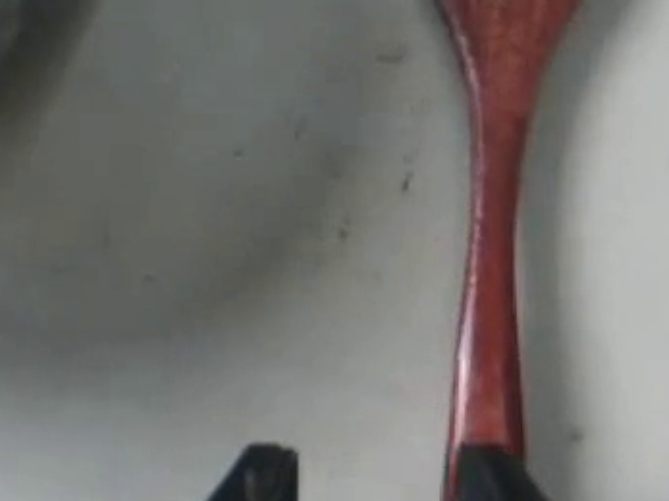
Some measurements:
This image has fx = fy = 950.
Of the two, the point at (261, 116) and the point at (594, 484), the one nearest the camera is the point at (594, 484).
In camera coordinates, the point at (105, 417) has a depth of 163 millimeters.
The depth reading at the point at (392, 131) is 172 millimeters.
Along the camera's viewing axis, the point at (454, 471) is 143 millimeters out.
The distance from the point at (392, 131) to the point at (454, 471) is 62 millimeters.
